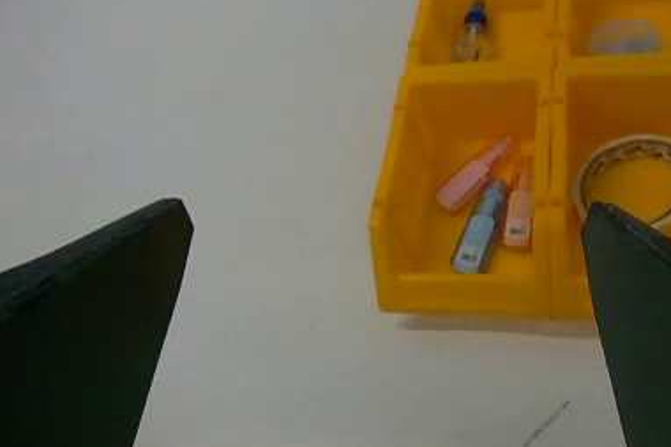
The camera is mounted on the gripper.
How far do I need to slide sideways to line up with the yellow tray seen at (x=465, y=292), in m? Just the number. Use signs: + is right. +0.043
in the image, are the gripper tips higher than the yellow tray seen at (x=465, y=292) yes
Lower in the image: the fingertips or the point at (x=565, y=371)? the point at (x=565, y=371)
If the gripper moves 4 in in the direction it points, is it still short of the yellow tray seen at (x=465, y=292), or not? yes
